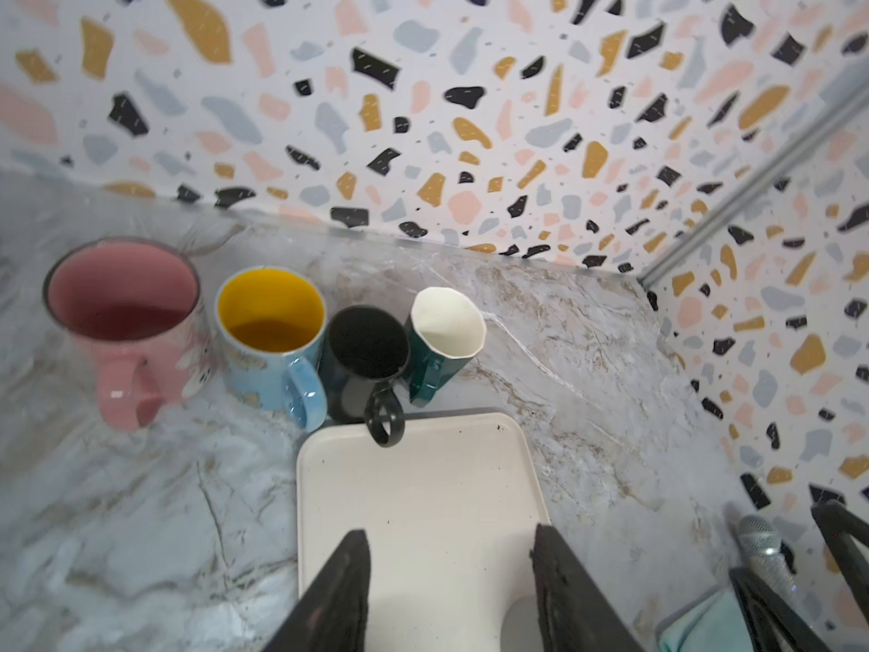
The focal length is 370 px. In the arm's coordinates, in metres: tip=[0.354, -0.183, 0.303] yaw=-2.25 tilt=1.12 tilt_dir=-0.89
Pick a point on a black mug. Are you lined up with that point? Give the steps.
Black mug: pixel (366, 354)
Where the gripper would land if lowered vertically: (311, 601)
Gap right in the picture ≈ 0.008 m
Gap up in the picture ≈ 0.211 m
Picture right, in the arm's axes = (cos(yaw), sin(yaw)) = (cos(-2.25), sin(-2.25)) = (-0.628, -0.778)
Picture up, in the arm's axes = (-sin(yaw), cos(yaw)) = (0.778, -0.628)
Move = gap right · picture right + gap up · picture up = 0.008 · (-0.628, -0.778) + 0.211 · (0.778, -0.628) = (0.159, -0.139) m
New position = tip + move = (0.354, -0.183) + (0.159, -0.139) = (0.513, -0.322) m
Distance to move = √(0.159² + (-0.139)²) = 0.211 m
Lined up (within 0.02 m)? 0.211 ≥ 0.02, so no
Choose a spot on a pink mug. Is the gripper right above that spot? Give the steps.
Pink mug: pixel (123, 288)
Where the gripper would land if lowered vertically: (311, 601)
Gap right in the picture ≈ -0.194 m
Gap up in the picture ≈ 0.191 m
Picture right, in the arm's axes = (cos(yaw), sin(yaw)) = (cos(-2.25), sin(-2.25)) = (-0.628, -0.778)
Picture up, in the arm's axes = (-sin(yaw), cos(yaw)) = (0.778, -0.628)
Move = gap right · picture right + gap up · picture up = -0.194 · (-0.628, -0.778) + 0.191 · (0.778, -0.628) = (0.270, 0.031) m
New position = tip + move = (0.354, -0.183) + (0.270, 0.031) = (0.624, -0.152) m
Distance to move = √(0.270² + 0.031²) = 0.272 m
Lined up (within 0.02 m)? 0.272 ≥ 0.02, so no
